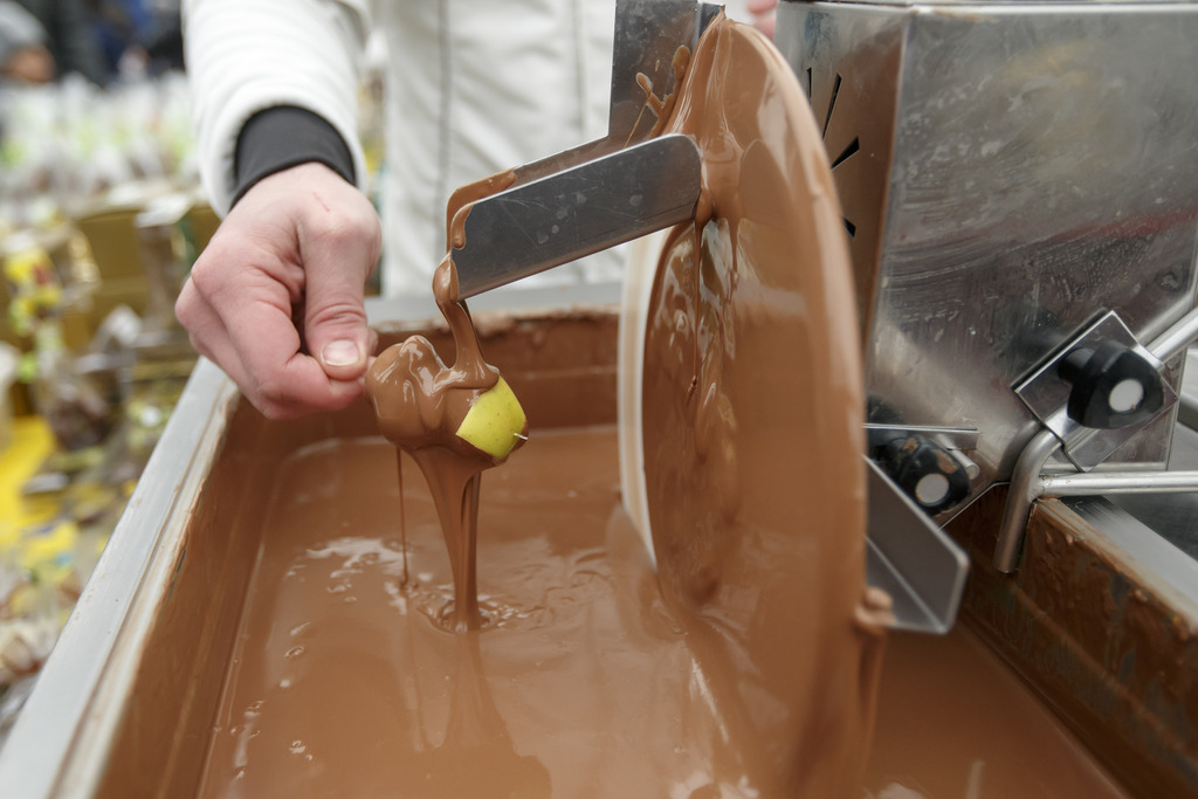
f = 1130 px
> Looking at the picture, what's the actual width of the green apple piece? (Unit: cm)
Around 2.7 cm
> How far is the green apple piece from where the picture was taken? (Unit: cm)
Around 52.0 cm
